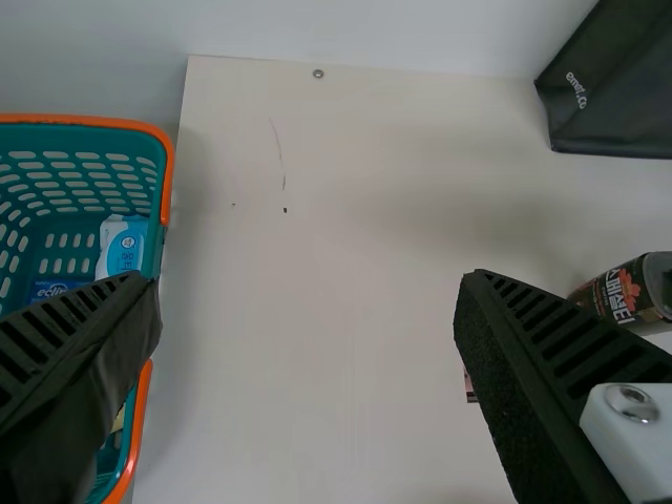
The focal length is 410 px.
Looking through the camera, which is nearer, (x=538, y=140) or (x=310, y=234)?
(x=310, y=234)

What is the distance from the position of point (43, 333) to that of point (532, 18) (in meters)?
0.596

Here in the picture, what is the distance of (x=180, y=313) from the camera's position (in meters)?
0.411

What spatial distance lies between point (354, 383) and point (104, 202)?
1.328ft

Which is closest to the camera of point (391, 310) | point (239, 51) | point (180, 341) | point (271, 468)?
point (271, 468)

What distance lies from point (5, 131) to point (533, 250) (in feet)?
1.971

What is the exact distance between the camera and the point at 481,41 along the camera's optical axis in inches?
20.88

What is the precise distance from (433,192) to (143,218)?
0.385m

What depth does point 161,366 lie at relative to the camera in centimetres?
39.0

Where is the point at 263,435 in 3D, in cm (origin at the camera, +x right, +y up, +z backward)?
(-6.8, -17.6, -37.9)

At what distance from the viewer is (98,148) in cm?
45.6

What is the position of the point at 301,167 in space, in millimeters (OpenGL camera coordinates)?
(-41, 94, -492)

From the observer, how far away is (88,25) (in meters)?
0.487

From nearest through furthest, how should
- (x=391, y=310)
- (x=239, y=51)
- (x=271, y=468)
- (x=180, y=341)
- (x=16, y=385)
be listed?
(x=16, y=385) < (x=271, y=468) < (x=180, y=341) < (x=391, y=310) < (x=239, y=51)

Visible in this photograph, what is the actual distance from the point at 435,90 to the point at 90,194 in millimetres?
480

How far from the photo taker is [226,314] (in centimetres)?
41.7

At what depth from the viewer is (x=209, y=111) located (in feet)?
1.657

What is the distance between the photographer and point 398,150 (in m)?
0.518

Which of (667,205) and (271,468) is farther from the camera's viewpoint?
(667,205)

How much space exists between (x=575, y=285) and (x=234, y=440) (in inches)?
16.19

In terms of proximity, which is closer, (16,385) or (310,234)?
(16,385)

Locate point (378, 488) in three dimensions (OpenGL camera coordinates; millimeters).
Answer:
(39, -224, -374)

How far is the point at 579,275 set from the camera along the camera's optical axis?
48.2cm
